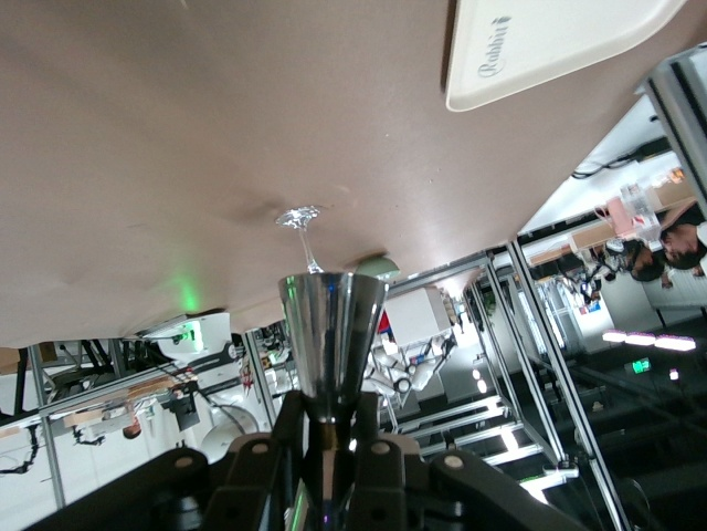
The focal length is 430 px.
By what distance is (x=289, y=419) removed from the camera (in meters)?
0.14

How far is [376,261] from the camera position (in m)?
1.15

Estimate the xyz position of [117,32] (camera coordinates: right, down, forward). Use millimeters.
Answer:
(-137, -136, 243)

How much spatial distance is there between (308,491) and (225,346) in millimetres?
1091

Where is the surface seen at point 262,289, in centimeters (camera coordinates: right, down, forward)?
(-24.2, 4.9, 109.6)

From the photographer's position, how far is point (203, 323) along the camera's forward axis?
112.5 cm

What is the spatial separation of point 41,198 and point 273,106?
0.735ft

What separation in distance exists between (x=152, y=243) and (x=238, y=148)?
239mm

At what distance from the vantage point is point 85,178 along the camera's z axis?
0.37 m

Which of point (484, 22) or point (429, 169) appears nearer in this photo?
point (484, 22)

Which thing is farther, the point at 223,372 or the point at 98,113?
the point at 223,372

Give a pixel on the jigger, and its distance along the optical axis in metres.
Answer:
(333, 326), 0.139 metres

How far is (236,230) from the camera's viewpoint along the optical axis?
2.047 feet

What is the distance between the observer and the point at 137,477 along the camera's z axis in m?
0.10

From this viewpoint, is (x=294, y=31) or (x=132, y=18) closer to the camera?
(x=132, y=18)

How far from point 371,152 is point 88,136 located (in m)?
0.29

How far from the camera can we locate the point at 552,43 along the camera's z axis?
0.40 meters

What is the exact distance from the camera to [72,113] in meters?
0.29
